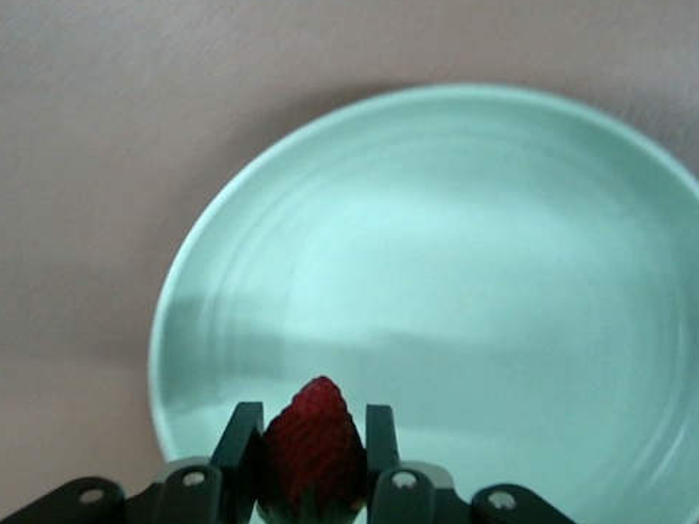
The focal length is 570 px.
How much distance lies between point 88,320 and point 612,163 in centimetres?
19.0

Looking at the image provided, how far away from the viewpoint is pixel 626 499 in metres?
0.211

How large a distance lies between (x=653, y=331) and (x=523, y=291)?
0.047m

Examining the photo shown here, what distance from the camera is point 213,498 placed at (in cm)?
11.2

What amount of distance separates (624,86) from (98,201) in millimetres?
181

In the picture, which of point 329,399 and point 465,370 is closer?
point 329,399

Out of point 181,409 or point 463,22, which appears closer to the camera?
point 463,22

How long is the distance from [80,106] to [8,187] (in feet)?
0.133

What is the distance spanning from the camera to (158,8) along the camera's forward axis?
17.6 cm

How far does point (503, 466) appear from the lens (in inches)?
8.55

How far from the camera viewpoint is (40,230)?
7.89 inches

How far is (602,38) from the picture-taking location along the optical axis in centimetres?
17.6

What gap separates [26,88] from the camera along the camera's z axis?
0.607ft

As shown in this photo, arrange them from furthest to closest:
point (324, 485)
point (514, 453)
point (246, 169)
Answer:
1. point (514, 453)
2. point (246, 169)
3. point (324, 485)

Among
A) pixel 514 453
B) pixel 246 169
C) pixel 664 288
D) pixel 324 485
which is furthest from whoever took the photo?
pixel 514 453

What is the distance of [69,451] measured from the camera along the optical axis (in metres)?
0.229

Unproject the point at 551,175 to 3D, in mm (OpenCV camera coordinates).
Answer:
(65, -28, 180)

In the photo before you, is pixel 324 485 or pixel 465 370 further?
pixel 465 370

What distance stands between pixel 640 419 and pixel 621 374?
19 mm

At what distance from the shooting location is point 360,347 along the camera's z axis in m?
0.206

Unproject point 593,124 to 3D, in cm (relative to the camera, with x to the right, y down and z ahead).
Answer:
(7.0, -4.0, 16.1)

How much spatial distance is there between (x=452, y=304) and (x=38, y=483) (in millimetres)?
185

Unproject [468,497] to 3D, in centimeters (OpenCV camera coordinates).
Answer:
(4.6, 9.1, 22.1)
